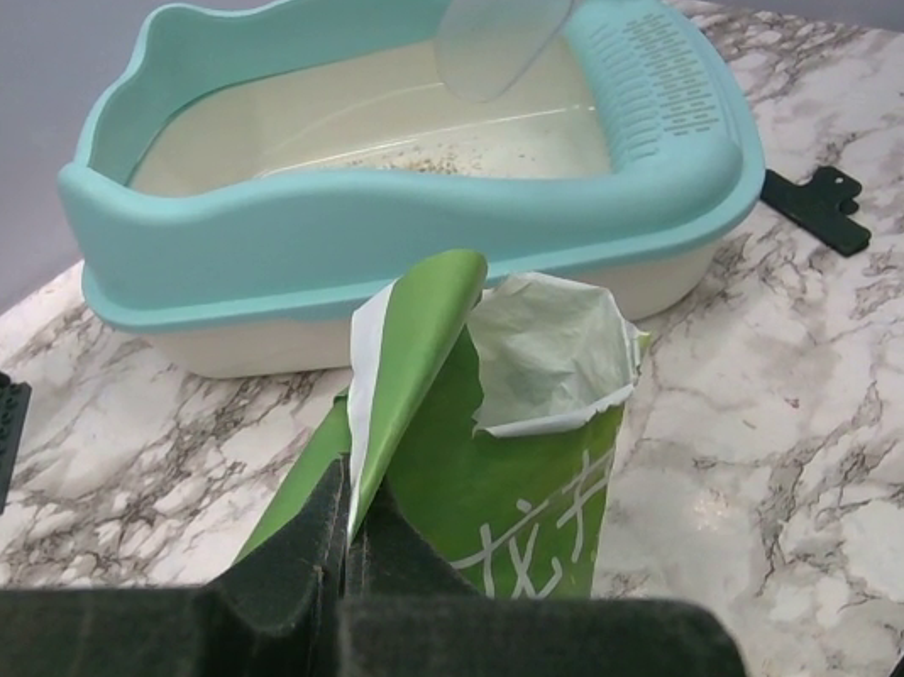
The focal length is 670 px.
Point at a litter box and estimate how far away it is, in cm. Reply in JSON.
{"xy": [278, 154], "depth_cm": 68.1}
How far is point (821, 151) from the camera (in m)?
0.519
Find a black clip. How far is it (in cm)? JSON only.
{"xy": [816, 205], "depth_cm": 47.3}
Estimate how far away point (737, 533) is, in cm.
35.9
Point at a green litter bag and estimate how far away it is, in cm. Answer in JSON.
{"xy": [481, 405], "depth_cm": 19.5}
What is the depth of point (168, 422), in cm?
51.1
